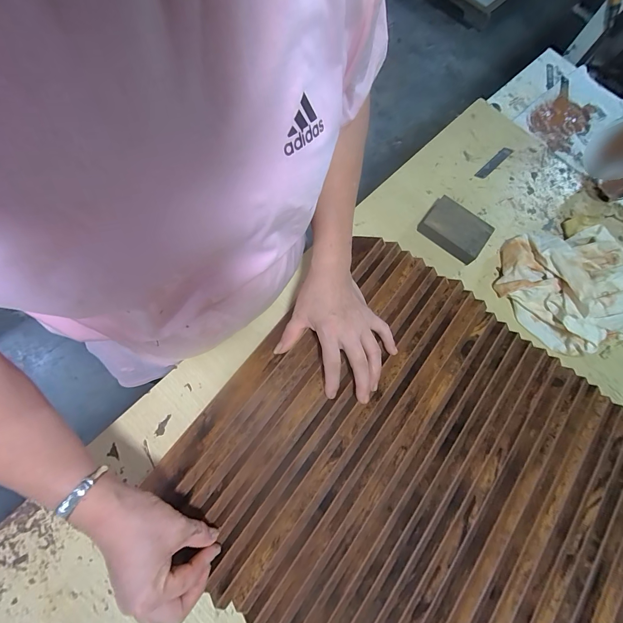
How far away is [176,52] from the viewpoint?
0.498 ft

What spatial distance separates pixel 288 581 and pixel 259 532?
0.184ft

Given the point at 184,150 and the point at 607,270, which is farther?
the point at 607,270

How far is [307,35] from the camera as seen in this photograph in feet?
0.604

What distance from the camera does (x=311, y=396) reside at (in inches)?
15.26

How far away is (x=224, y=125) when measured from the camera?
0.182 m

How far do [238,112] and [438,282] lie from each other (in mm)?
354

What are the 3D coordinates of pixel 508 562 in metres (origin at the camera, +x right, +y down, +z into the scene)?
(0.219, 0.279, 0.351)

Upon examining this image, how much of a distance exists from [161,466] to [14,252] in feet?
1.042

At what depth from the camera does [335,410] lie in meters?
0.386

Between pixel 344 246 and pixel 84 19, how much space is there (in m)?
0.300

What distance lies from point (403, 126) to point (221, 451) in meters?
1.957

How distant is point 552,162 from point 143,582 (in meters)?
0.848

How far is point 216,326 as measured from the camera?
1.160 ft

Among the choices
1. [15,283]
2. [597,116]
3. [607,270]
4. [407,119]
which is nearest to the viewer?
[15,283]

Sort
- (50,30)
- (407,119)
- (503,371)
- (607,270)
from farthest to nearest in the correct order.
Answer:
1. (407,119)
2. (607,270)
3. (503,371)
4. (50,30)

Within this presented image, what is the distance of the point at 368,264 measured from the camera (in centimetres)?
44.6

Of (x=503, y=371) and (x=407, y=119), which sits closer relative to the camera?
(x=503, y=371)

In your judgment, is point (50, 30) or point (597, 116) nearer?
point (50, 30)

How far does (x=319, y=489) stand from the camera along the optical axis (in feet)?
1.181

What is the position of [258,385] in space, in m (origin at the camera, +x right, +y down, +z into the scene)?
(-0.065, 0.090, 0.385)

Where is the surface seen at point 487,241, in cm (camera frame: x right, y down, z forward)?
(28.5, -11.4, 51.1)

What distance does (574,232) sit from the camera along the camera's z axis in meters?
0.529
